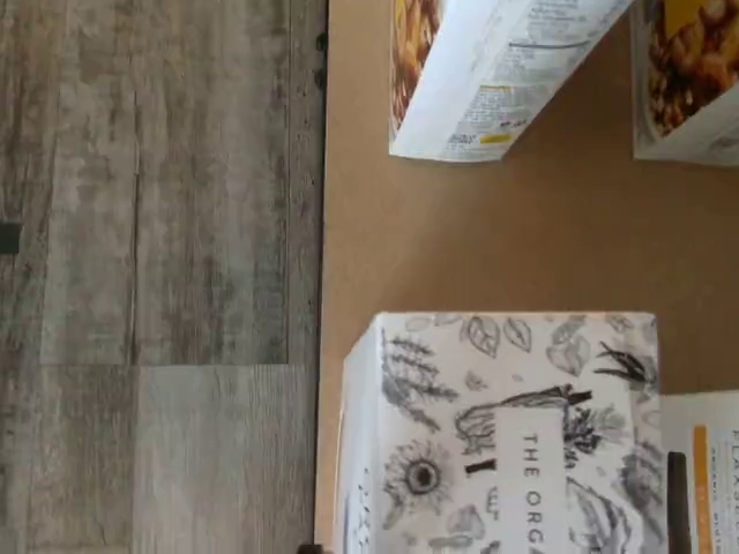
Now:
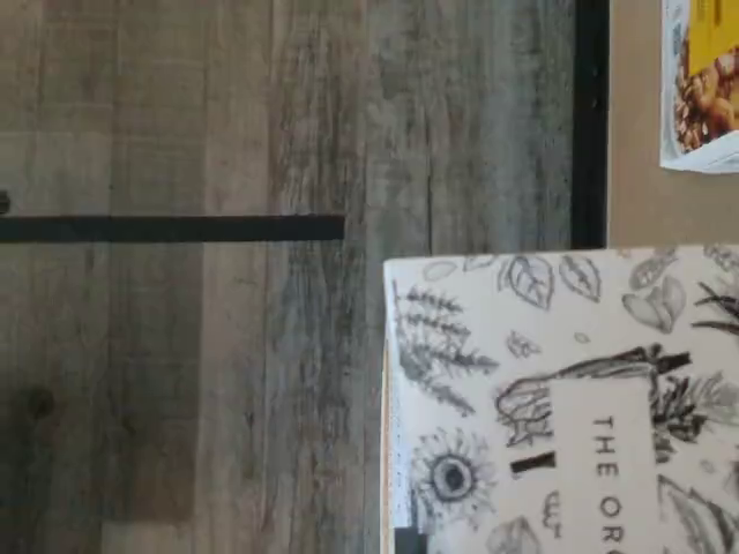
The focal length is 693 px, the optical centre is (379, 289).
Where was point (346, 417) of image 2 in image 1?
[6, 489]
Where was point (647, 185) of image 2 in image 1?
[372, 173]
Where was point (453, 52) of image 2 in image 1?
[174, 29]
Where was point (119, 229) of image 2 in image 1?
out of view
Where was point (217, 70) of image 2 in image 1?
out of view
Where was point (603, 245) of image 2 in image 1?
[324, 250]
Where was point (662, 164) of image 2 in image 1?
[389, 147]
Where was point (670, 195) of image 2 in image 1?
[401, 186]
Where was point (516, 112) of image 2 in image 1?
[252, 101]
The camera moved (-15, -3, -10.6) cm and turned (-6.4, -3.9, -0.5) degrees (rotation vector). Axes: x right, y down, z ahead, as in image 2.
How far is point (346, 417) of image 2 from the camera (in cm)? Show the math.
Same point in image 1: (6, 489)
Lens distortion: small
Without the rotation = (6, 489) rotated by (6.4, 3.9, 0.5) degrees = (72, 399)
Disparity in x = 72 - 346 = -274 px
Pixels from centre = 72 - 379 = -307 px
Depth = (focal length * move right - pixels from centre * move ahead) / disparity = (693 * (-15) - (-307) * (-10.6)) / (-274) = (-10395 - 3254.2) / (-274) = -13649.2 / (-274) = 49.8 cm
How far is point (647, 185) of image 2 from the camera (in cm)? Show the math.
Same point in image 1: (372, 173)
Lens distortion: small
Without the rotation = (372, 173) rotated by (6.4, 3.9, 0.5) degrees = (421, 91)
Disparity in x = 421 - 647 = -226 px
Pixels from centre = 421 - 379 = 42 px
Depth = (focal length * move right - pixels from centre * move ahead) / disparity = (693 * (-15) - 42 * (-10.6)) / (-226) = (-10395 - (-445.2)) / (-226) = -9949.8 / (-226) = 44.0 cm
